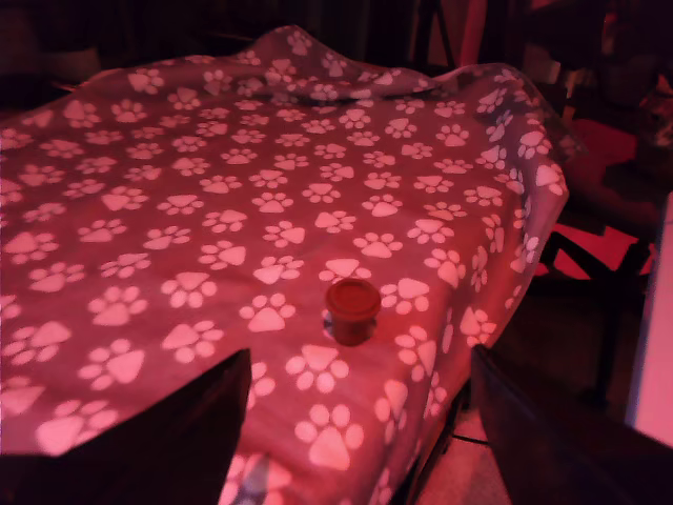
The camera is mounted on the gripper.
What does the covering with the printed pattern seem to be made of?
It seems to be made of soft fabric, like a blanket.
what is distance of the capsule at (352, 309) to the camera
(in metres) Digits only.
0.249
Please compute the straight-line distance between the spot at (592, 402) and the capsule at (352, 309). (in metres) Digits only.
1.033
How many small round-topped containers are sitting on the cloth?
Just one
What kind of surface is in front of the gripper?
It is a surface draped with a cloth covered in pale paw prints.
